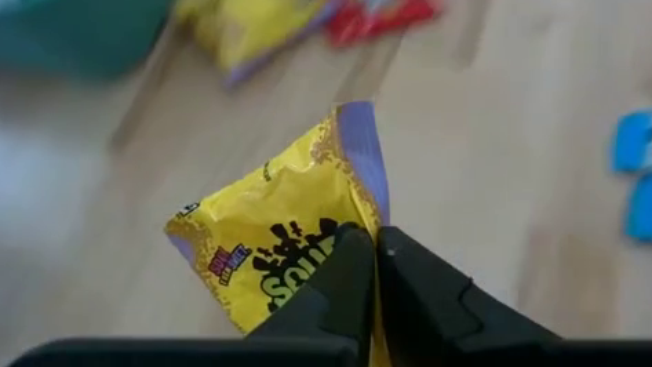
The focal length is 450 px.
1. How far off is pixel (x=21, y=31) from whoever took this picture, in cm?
19.4 centimeters from the camera.
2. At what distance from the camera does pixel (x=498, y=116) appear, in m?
Depth: 0.233 meters.
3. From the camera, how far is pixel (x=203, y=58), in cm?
Roughly 25.7 centimeters from the viewpoint.
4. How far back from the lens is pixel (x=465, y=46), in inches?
Its depth is about 9.8 inches.
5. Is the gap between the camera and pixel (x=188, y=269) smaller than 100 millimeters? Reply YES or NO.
NO
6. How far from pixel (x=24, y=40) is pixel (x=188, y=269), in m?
roughly 0.129 meters
